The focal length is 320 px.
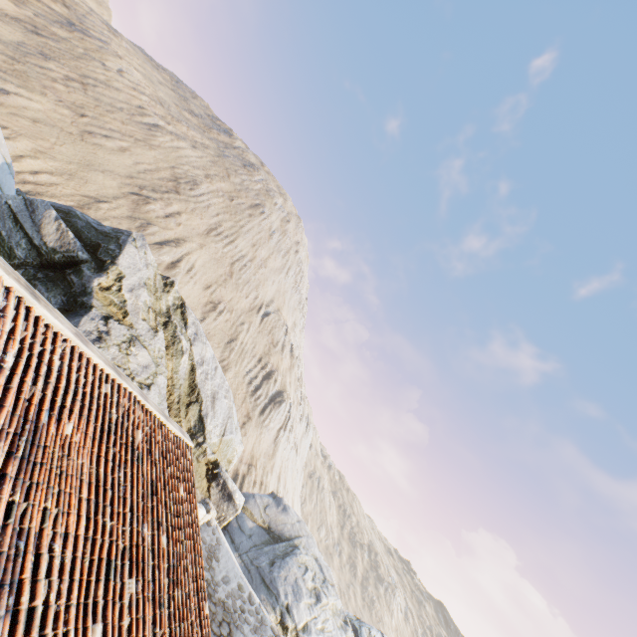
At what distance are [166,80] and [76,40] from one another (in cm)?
3010

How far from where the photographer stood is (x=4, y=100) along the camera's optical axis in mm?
25047

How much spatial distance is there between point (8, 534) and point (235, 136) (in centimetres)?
8272

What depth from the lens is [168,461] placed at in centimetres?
714

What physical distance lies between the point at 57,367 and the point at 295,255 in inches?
2895

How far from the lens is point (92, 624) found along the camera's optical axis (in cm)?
372

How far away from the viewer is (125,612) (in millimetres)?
4309

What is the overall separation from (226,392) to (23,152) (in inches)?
991

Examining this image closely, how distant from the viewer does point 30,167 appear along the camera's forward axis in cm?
2453

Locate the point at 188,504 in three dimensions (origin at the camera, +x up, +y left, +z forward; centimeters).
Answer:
(-441, 308, 756)

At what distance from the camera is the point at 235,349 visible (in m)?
40.8

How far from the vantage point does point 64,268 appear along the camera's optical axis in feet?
44.4

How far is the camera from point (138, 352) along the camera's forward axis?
12.8m

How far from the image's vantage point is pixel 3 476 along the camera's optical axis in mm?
3189

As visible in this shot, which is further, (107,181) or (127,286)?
(107,181)

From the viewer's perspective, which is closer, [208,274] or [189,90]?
[208,274]

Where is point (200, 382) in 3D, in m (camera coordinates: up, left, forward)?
(-3.22, 5.92, 15.99)

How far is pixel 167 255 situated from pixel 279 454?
28100 millimetres

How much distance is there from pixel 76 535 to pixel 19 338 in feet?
8.26

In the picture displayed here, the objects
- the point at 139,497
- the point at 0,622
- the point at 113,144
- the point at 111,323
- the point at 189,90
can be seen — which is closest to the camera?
the point at 0,622

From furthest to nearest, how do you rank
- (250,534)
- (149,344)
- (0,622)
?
(250,534) → (149,344) → (0,622)

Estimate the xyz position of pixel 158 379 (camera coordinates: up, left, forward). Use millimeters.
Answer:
(-2542, 6634, 13227)

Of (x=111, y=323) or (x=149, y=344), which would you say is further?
(x=149, y=344)
